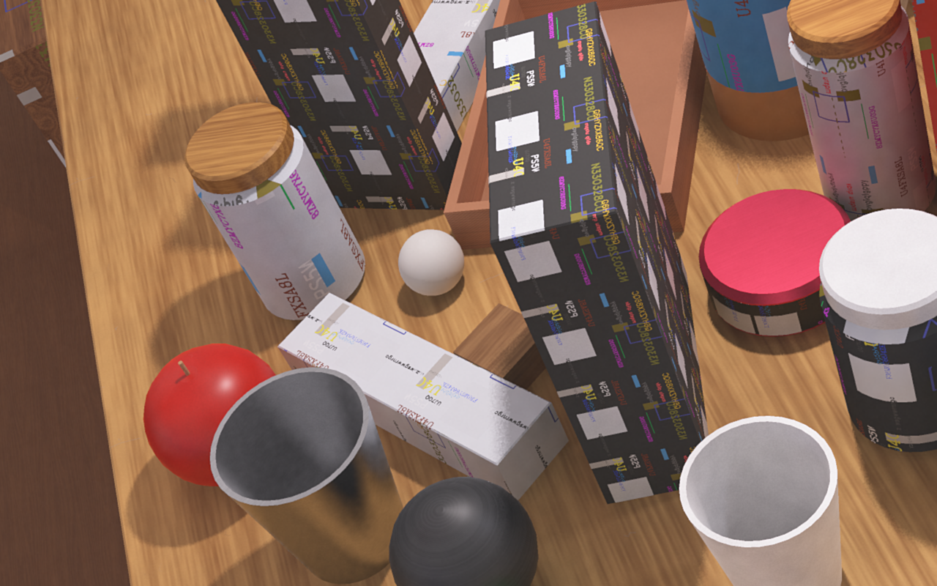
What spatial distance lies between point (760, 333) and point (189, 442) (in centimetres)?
31.7

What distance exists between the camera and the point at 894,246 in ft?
2.57

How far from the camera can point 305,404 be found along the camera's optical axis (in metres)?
0.89

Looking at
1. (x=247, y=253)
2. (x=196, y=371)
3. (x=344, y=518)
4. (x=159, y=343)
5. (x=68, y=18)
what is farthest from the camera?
(x=68, y=18)

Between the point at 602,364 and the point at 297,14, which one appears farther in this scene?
the point at 297,14

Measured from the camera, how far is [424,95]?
1022 millimetres

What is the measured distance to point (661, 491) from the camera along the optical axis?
34.11 inches

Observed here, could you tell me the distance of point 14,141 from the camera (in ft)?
8.49

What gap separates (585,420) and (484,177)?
11.10 inches

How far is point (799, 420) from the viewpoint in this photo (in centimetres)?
87.1

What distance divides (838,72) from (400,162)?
0.30 m

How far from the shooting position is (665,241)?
0.89m

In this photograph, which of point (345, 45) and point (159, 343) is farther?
point (159, 343)

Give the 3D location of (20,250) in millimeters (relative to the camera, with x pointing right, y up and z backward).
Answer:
(-642, 61, -2398)

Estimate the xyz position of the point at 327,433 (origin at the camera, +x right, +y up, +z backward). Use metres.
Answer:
(-0.076, -0.076, -0.903)

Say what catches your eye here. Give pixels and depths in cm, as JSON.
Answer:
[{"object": "block", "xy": [504, 347], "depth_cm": 94.0}, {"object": "ball", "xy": [463, 537], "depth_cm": 80.1}]

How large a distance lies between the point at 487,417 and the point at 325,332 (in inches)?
5.20

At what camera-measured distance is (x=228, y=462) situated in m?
0.87
